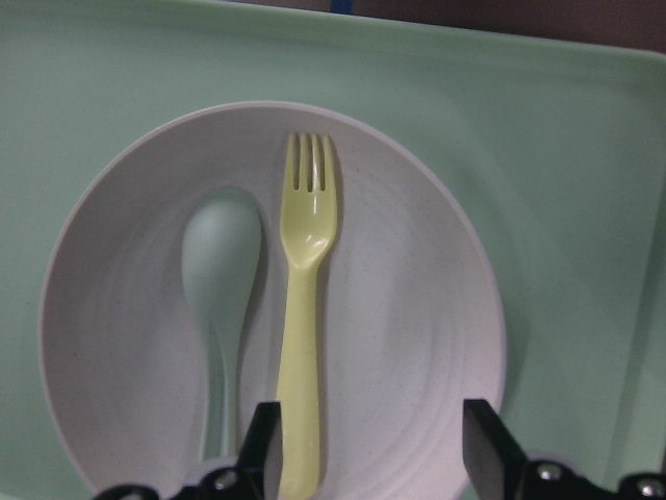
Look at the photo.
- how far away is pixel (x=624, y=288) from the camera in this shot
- Estimated at 0.202 m.
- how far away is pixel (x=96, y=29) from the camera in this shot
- Estimated at 0.237 m.
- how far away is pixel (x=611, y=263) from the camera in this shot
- Estimated at 0.203 m.
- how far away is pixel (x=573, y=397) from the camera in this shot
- Estimated at 0.204 m.
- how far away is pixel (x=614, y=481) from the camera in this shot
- Estimated at 0.201 m.
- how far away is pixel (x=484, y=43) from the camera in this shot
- Estimated at 0.208 m.
